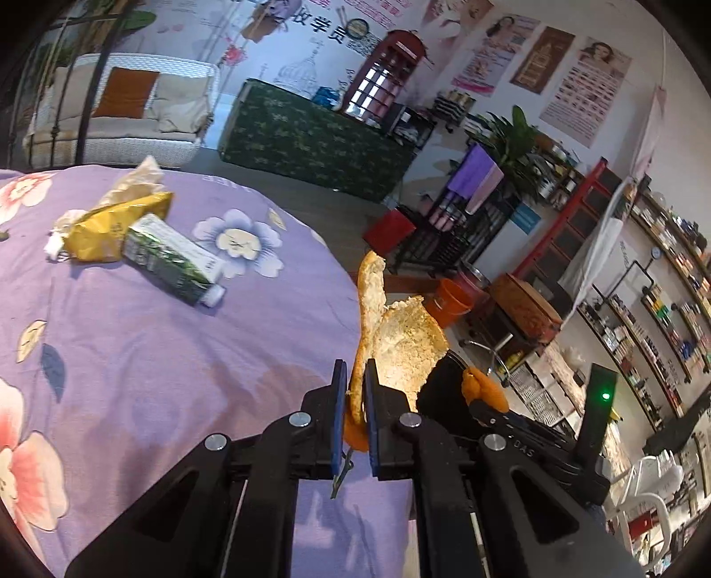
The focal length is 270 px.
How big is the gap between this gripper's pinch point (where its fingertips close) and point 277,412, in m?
0.122

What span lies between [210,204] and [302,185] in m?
2.104

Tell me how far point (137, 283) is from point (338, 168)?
8.343ft

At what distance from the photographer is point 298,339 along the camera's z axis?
11.44 inches

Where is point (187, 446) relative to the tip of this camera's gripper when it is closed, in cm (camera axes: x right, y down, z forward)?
(-12.2, 7.1, 1.7)

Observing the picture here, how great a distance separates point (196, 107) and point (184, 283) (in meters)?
1.452

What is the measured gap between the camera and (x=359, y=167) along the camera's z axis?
2.544 meters

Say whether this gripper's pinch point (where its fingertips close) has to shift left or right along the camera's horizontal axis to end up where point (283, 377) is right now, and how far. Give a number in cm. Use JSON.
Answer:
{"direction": "left", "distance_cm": 6.9}

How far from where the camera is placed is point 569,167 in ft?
5.049

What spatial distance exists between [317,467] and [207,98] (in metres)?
1.755

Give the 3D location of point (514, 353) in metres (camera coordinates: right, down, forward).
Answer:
(1.183, 0.403, 1.777)

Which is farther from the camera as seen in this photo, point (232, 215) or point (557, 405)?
point (557, 405)

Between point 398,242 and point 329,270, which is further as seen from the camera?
point 398,242

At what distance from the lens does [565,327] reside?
5.538 feet

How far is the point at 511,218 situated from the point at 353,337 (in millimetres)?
2356

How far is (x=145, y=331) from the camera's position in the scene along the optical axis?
0.639 feet

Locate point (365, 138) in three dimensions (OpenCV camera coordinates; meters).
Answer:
(0.082, -1.566, 2.337)

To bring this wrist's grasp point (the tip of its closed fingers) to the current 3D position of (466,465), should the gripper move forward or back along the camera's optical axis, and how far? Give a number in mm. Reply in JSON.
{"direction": "back", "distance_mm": 70}

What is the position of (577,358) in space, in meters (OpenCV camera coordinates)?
(1.696, 0.455, 1.557)

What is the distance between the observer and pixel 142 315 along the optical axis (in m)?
0.205

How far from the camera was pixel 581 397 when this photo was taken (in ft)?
4.411

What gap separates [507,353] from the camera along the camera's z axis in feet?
6.009

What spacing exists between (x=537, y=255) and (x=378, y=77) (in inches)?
92.16

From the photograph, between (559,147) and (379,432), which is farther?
(559,147)

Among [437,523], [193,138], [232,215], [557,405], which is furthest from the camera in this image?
[557,405]

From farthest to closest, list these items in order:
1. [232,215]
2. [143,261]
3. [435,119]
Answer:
[435,119] > [232,215] > [143,261]

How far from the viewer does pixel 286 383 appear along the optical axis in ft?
0.786
